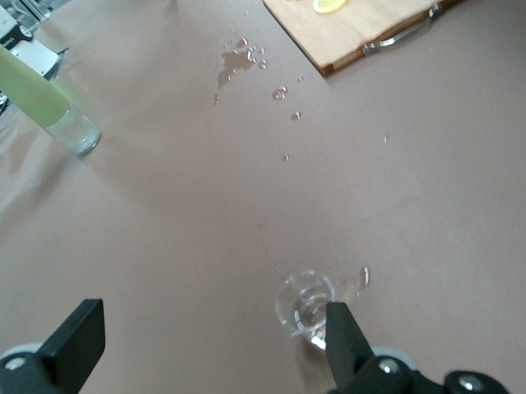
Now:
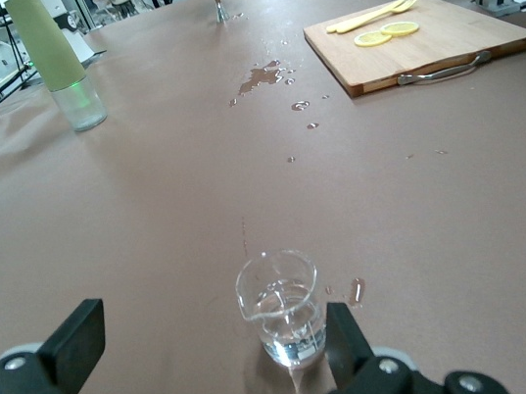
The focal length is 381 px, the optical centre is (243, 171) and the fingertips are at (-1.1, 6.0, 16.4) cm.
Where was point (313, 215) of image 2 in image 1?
[317, 211]
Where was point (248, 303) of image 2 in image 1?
[284, 305]
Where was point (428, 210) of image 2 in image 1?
[409, 192]
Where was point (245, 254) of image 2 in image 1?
[270, 259]
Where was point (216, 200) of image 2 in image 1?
[232, 210]
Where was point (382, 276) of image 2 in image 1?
[383, 262]
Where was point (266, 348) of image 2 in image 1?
[308, 341]
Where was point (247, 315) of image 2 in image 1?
[284, 315]
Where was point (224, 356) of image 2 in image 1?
[275, 353]
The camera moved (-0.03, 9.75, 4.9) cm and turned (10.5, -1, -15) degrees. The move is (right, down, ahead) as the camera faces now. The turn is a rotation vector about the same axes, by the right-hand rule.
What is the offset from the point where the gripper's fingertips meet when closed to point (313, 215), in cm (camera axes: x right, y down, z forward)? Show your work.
Same point in image 1: (317, 211)
Lens distortion: small
With the camera's turn undone = (317, 211) rotated by (-10.5, 1, 15) degrees = (304, 303)
Parallax in y = 303 - 215 = 88 px
Pixels from centre = 303 - 171 = 132 px
Depth = (focal length × move down - pixels from centre × move ahead) / parallax = (381 × 9.75 - 132 × 4.9) / 88 = (3714.75 - 646.8) / 88 = 3067.95 / 88 = 34.9 cm
Right of the camera = (x - centre x) × depth / focal length = (313 - 243) × 34.9 / 381 = 6.4 cm
Down from the camera = (y - centre y) × depth / focal length = (215 - 171) × 34.9 / 381 = 4.0 cm
From the fingertips = (right, down, depth) - fingertips = (6.4, 4.0, 34.9) - (-1.1, 6.0, 16.4) = (7.5, -2.0, 18.5) cm
If I closed now, would that point be between the fingertips? no
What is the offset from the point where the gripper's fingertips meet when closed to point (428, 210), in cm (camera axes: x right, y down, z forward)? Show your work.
Same point in image 1: (409, 192)
Lens distortion: small
With the camera's turn undone = (409, 192) rotated by (-10.5, 1, 15) degrees = (402, 309)
Parallax in y = 309 - 210 = 99 px
Pixels from centre = 309 - 171 = 138 px
Depth = (focal length × move down - pixels from centre × move ahead) / parallax = (381 × 9.75 - 138 × 4.9) / 99 = (3714.75 - 676.2) / 99 = 3038.55 / 99 = 30.7 cm
Right of the camera ≈ 15.0 cm
Down from the camera ≈ 3.2 cm
From the fingertips = (right, down, depth) - fingertips = (15.0, 3.2, 30.7) - (-1.1, 6.0, 16.4) = (16.1, -2.8, 14.3) cm
If I closed now, would that point be between the fingertips? no
